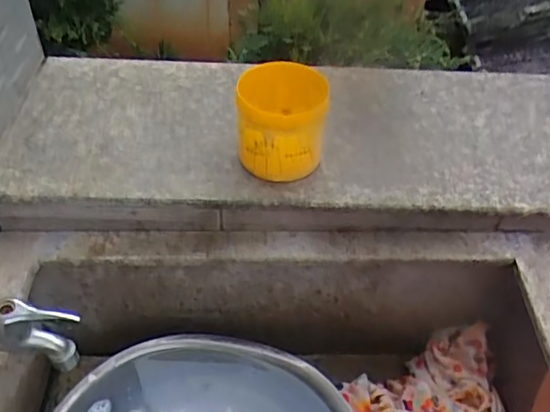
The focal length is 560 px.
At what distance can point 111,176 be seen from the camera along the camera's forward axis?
1.908ft

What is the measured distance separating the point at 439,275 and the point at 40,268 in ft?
1.395

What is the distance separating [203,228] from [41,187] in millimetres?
171

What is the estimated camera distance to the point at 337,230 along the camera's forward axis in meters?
0.605

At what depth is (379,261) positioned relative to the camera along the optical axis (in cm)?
58.6

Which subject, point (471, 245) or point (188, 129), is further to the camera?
point (188, 129)

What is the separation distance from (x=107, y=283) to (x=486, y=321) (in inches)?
17.50

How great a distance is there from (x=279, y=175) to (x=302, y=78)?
4.11 inches

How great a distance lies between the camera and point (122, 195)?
567 mm

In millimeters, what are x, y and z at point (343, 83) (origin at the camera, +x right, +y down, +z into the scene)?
(84, -151, 682)

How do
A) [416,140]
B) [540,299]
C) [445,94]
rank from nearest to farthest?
[540,299] < [416,140] < [445,94]

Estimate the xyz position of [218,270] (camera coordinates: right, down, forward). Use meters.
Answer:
(-0.060, 0.069, 0.598)

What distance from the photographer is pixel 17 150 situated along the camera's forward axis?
0.612 meters

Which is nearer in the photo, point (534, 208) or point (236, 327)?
point (534, 208)

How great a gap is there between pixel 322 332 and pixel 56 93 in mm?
444

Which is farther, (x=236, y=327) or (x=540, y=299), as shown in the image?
(x=236, y=327)

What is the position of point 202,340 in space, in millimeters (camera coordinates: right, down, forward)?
(-83, 155, 640)

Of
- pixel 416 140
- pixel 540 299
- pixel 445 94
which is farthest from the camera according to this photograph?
pixel 445 94

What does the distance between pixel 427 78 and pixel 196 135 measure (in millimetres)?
305

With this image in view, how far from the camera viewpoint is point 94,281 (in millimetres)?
626

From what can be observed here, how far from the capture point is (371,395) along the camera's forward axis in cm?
66.1

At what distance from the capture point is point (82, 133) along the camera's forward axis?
0.633 meters

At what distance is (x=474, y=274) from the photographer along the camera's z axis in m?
0.598
